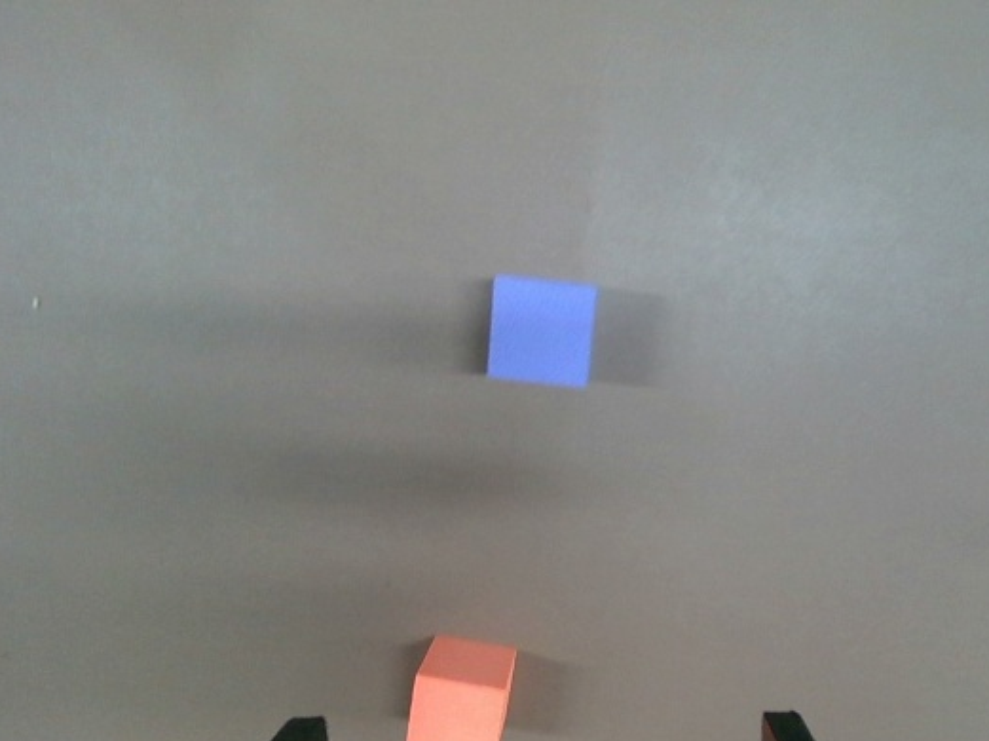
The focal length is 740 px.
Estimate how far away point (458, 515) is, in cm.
52.2
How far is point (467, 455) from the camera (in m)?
0.511
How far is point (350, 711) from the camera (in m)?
0.563
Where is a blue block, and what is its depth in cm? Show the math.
Pixel: (541, 323)
Endpoints: (489, 326), (592, 336)
Apparent span = √((592 − 489)² + (336 − 326)²) = 103 px
Physical span ≈ 6.0 cm
Depth = focal length × physical span / apparent span = 740 × 6.0 / 103 = 43.1 cm
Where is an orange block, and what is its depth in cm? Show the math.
Pixel: (466, 675)
Endpoints: (414, 691), (506, 708)
Apparent span = √((506 − 414)² + (708 − 691)²) = 94 px
Physical span ≈ 6.3 cm
Depth = focal length × physical span / apparent span = 740 × 6.3 / 94 = 49.6 cm
